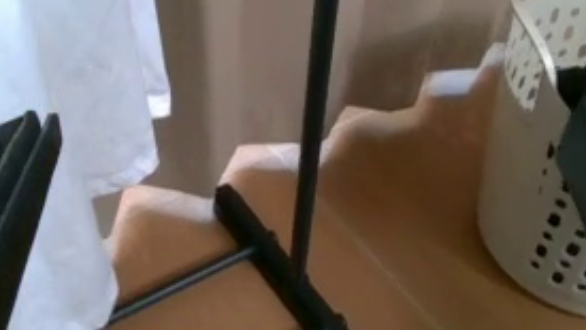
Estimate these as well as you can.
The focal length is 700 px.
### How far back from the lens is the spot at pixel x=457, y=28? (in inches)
Looks like 47.7 inches.

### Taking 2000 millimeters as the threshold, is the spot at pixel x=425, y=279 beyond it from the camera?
no

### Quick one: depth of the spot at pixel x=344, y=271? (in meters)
Depth: 1.003 meters.

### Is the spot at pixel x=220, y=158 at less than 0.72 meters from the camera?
no

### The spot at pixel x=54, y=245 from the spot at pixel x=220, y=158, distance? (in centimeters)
Roughly 53.8 centimeters.

